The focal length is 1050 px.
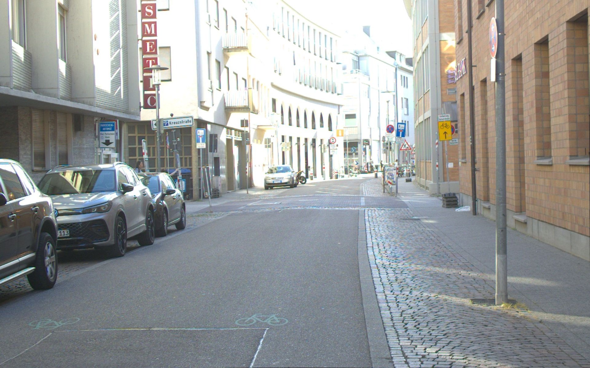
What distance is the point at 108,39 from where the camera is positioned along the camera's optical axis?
30980 mm

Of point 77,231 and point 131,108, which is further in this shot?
point 131,108

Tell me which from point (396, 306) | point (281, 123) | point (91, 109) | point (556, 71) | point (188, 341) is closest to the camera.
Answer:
point (188, 341)

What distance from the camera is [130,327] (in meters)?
9.86

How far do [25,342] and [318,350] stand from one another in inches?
105

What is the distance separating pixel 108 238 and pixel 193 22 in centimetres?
3006

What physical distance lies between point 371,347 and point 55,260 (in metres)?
5.77

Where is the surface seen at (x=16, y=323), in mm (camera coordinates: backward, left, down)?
(-10492, 2756, 1421)

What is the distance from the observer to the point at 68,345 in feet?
30.0

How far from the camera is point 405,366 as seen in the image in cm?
799

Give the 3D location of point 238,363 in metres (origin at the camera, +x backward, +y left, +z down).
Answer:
(-8.19, 0.42, 1.42)

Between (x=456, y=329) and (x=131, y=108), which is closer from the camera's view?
(x=456, y=329)

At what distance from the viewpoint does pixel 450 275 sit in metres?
13.8

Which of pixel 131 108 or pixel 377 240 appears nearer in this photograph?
pixel 377 240

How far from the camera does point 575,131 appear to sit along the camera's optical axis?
52.8 ft

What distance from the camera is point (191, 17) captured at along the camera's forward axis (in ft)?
152

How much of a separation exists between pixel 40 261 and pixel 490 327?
225 inches

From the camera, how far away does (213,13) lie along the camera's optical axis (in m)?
47.1

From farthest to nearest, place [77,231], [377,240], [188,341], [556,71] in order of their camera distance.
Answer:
[377,240]
[556,71]
[77,231]
[188,341]

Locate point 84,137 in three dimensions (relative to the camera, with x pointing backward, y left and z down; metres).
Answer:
(-28.85, 5.73, -1.17)

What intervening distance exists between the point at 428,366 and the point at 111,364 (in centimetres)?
243

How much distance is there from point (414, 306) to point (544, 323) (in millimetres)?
1586

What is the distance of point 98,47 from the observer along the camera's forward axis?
94.3 ft
